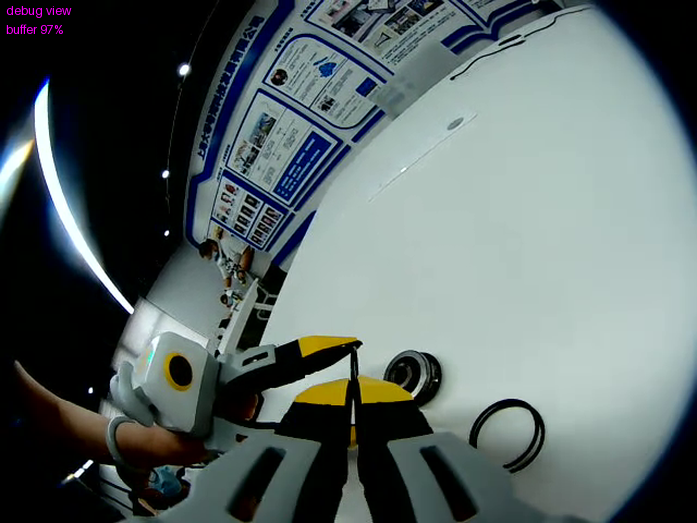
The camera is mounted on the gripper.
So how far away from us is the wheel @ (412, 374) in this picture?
0.14 meters
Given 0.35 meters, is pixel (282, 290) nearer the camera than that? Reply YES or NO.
NO
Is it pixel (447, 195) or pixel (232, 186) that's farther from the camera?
pixel (232, 186)
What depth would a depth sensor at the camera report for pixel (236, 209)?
2.96 meters
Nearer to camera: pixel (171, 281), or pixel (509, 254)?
pixel (509, 254)
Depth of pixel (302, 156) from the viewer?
2.20 meters
